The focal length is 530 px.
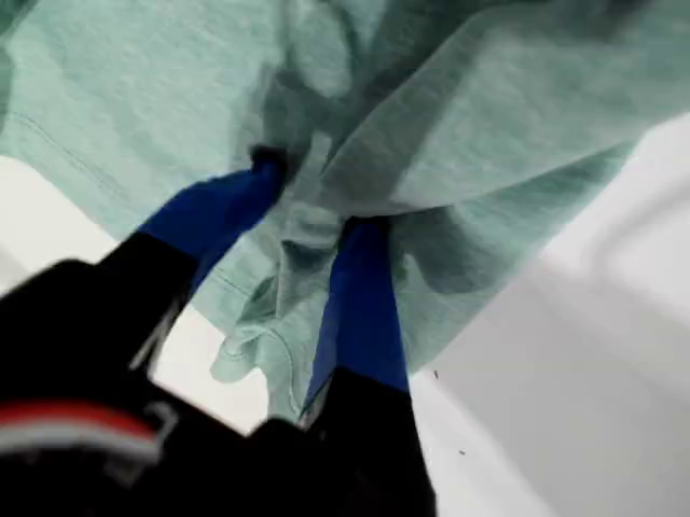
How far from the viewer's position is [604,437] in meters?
0.14

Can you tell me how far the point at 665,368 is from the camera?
0.13 metres

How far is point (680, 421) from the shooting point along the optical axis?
13.2 centimetres

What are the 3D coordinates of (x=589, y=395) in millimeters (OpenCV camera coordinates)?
(65, 36, 139)

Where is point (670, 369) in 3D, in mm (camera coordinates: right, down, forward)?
(77, 26, 126)

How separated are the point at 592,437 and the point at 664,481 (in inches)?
0.85

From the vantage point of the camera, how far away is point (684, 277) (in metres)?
0.12

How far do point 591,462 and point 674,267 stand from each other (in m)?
0.07

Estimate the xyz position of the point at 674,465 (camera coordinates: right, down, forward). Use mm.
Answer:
(87, 54, 139)

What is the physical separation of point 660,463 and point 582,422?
2.1 centimetres

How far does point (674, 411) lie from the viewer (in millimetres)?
131

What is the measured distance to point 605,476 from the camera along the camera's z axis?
0.496 feet

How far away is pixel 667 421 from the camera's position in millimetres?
133

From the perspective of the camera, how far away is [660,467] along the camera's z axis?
14.1 centimetres

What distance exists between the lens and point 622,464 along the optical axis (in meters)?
0.15
